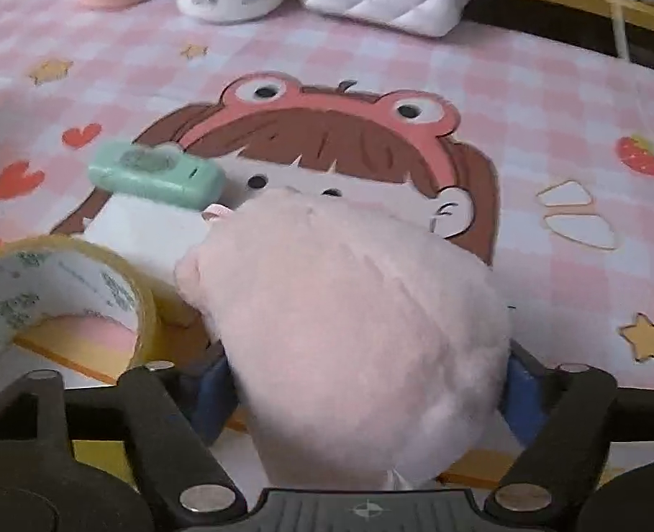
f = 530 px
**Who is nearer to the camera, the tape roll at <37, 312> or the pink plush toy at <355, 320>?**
pink plush toy

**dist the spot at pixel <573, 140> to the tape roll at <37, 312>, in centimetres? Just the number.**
29.1

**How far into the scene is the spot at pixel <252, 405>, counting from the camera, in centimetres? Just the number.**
10.9

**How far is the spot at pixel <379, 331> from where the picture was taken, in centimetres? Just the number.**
10.3

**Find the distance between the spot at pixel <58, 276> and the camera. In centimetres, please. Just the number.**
18.2

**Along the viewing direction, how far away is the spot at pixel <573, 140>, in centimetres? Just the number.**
28.4

